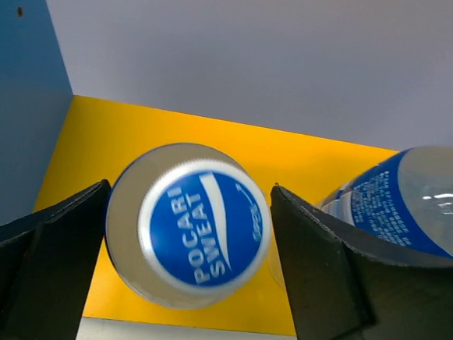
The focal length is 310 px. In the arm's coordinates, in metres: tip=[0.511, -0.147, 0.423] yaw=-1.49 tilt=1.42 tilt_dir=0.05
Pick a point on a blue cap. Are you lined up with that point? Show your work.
Blue cap: pixel (204, 221)
Where the gripper would land, going straight down: (163, 251)
Error right in the image ≈ 0.000 m
Error up in the image ≈ -0.026 m (measured parallel to the ground, though from here the point appears above the landing spot)
Image right, in the arm's axes = (cos(yaw), sin(yaw)) = (cos(-1.49), sin(-1.49)) = (0.081, -0.997)
Image up, in the arm's axes = (-sin(yaw), cos(yaw)) = (0.997, 0.081)
Move = error right × image right + error up × image up = 0.000 × (0.081, -0.997) + (-0.026) × (0.997, 0.081) = (-0.026, -0.002) m
New position = tip + move = (0.511, -0.147) + (-0.026, -0.002) = (0.485, -0.149) m
Distance to move = √((-0.026)² + (-0.002)²) = 0.026 m
Lined up (within 0.02 m)? 0.026 ≥ 0.02, so no
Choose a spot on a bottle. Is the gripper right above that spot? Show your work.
Bottle: pixel (189, 231)
Where the gripper would land, going straight down: (163, 251)
Error right in the image ≈ -0.005 m (measured parallel to the ground, though from here the point appears right of the landing spot)
Error up in the image ≈ -0.030 m (measured parallel to the ground, though from here the point appears above the landing spot)
Image right, in the arm's axes = (cos(yaw), sin(yaw)) = (cos(-1.49), sin(-1.49)) = (0.081, -0.997)
Image up, in the arm's axes = (-sin(yaw), cos(yaw)) = (0.997, 0.081)
Move = error right × image right + error up × image up = -0.005 × (0.081, -0.997) + (-0.030) × (0.997, 0.081) = (-0.030, 0.003) m
New position = tip + move = (0.511, -0.147) + (-0.030, 0.003) = (0.481, -0.144) m
Distance to move = √((-0.030)² + 0.003²) = 0.030 m
Lined up (within 0.02 m)? 0.030 ≥ 0.02, so no
